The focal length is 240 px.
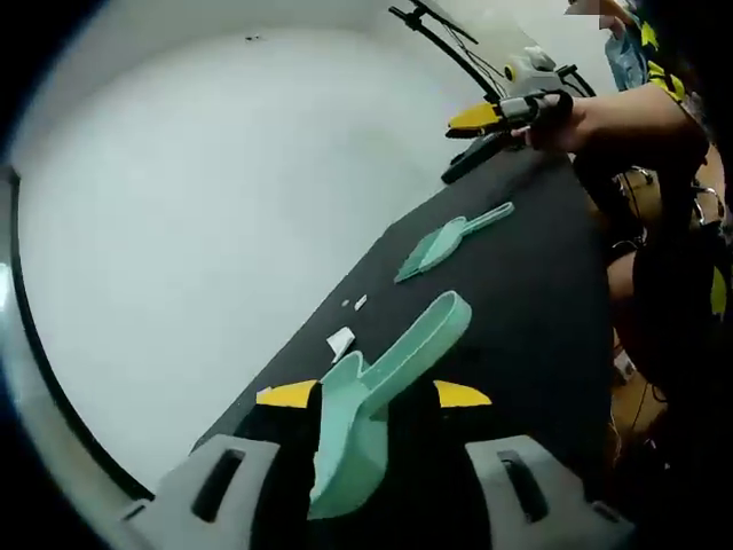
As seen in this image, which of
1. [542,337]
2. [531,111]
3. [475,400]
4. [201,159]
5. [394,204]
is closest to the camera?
[475,400]

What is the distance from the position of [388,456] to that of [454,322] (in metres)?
0.085

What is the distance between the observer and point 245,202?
67.8cm

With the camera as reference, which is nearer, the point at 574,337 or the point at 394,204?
the point at 574,337

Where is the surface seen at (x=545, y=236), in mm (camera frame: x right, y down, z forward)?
(140, -32, 157)

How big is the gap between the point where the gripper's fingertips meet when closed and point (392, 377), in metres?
0.019

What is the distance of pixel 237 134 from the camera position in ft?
2.293

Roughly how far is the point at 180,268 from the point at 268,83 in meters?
0.966

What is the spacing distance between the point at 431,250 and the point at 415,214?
44.3cm

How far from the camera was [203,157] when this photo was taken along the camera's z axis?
0.615 m

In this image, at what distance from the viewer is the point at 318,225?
79.8 centimetres

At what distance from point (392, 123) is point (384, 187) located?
51.8 cm

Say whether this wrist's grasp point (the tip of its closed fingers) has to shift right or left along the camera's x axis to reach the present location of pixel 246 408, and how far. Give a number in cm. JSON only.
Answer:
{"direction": "left", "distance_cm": 24.1}

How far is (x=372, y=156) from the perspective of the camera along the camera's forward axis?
1022mm

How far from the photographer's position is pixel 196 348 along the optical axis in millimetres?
502

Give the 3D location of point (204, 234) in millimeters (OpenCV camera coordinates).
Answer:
(-493, -123, 585)

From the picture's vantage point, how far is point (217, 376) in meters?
0.513

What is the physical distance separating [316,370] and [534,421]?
271mm

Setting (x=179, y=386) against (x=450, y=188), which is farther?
(x=450, y=188)

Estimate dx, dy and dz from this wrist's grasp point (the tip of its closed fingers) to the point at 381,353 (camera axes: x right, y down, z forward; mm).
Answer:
(12, 20, 90)

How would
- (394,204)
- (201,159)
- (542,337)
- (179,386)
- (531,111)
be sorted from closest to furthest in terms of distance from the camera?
(542,337) < (531,111) < (179,386) < (201,159) < (394,204)

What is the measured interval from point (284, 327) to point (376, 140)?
3.119ft

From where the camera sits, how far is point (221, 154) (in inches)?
25.80

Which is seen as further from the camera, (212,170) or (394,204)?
(394,204)

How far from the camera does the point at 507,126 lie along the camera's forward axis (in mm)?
216

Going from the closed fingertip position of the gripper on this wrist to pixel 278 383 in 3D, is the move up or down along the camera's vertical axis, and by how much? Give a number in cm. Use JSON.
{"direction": "down", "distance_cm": 13.4}

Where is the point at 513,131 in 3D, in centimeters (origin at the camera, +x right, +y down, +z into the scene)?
(18.2, -18.6, 23.1)
